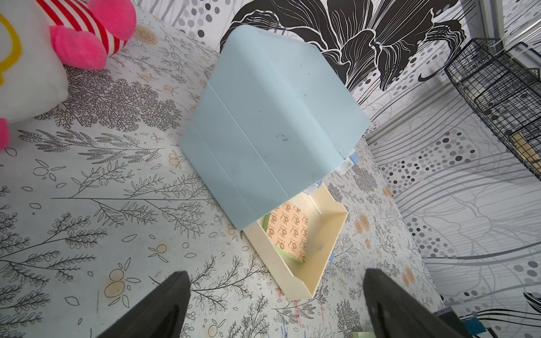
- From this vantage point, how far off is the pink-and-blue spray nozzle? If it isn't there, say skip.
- skip
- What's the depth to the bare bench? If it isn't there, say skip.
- skip
- At which pixel can you see a peach printed sheet uppermost, and how far away, in m? If it isn't there, say skip.
- (290,231), 0.290 meters
